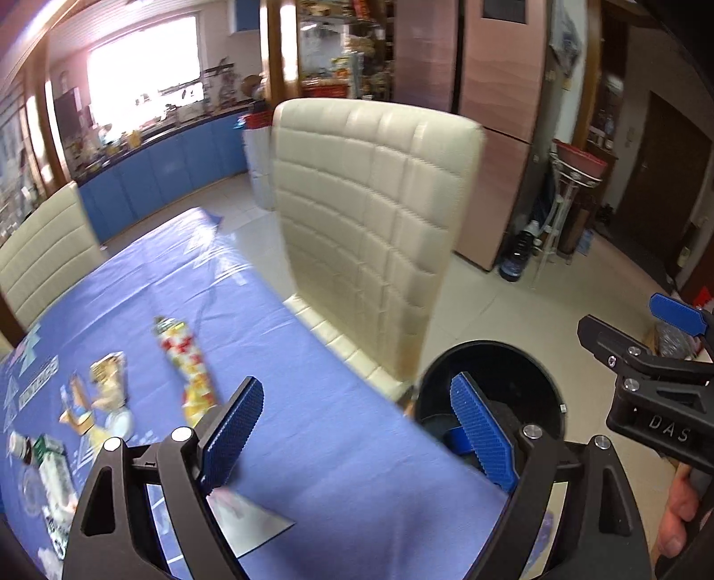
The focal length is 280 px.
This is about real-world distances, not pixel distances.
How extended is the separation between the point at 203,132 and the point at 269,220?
146.3cm

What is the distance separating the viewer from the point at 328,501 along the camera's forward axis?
0.576 feet

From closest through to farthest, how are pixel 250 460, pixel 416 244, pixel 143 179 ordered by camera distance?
1. pixel 250 460
2. pixel 416 244
3. pixel 143 179

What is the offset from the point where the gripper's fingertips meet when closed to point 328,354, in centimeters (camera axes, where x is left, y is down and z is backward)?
(2.9, 1.8, -14.5)

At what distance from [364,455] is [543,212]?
1907 mm

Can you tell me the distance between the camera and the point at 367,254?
1.375ft

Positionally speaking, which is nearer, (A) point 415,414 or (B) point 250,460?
(B) point 250,460

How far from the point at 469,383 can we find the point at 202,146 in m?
3.151

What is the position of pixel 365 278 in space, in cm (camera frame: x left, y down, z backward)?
(-1.4, -4.1, -45.3)

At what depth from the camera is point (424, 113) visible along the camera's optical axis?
25.5 cm

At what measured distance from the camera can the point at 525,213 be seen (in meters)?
1.370

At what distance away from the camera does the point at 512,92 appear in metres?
0.770

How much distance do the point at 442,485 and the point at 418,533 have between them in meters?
0.047

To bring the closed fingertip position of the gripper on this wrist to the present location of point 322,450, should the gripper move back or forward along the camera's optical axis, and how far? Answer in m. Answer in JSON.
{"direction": "forward", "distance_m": 0.075}

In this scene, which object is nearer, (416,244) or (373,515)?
(373,515)

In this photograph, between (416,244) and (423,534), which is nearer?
(423,534)

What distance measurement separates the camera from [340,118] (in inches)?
13.41

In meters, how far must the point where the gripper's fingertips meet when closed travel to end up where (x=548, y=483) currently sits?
0.099

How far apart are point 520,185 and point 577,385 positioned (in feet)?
3.291

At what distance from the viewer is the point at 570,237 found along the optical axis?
145.8cm

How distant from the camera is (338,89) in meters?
1.287

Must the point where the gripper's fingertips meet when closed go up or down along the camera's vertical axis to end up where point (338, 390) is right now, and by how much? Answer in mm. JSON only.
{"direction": "down", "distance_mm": 46}

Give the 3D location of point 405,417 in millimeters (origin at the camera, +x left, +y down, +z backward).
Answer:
(-44, 104, -231)

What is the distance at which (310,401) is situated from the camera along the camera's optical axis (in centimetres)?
23.7

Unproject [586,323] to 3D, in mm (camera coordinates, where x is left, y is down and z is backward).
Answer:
(-125, 11, -111)

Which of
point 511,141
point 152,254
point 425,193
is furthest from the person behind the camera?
point 511,141

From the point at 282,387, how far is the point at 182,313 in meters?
0.180
